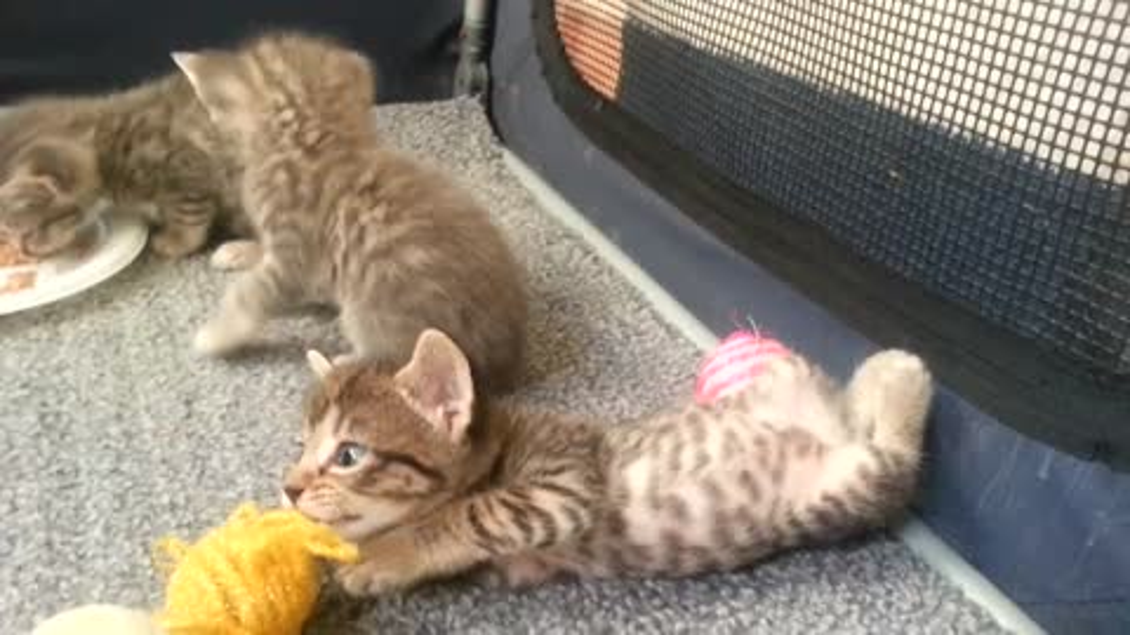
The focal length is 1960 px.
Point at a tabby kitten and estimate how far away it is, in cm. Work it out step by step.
Pixel: (599, 476)
Edge pixels: (283, 490), (914, 462)
Apparent span = sqrt((914 - 283)^2 + (490 - 462)^2) = 632 px
True span: about 23.5 cm
Depth = focal length * true span / apparent span = 1960 * 23.5 / 632 = 72.9 cm
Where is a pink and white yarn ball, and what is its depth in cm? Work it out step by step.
Pixel: (735, 365)
Edge pixels: (695, 393), (775, 339)
Apparent span = sqrt((775 - 695)^2 + (393 - 339)^2) = 97 px
True span: about 4.0 cm
Depth = focal length * true span / apparent span = 1960 * 4.0 / 97 = 80.8 cm
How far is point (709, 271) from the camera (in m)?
0.88
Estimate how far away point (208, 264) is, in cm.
99.3
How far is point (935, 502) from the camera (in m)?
0.76
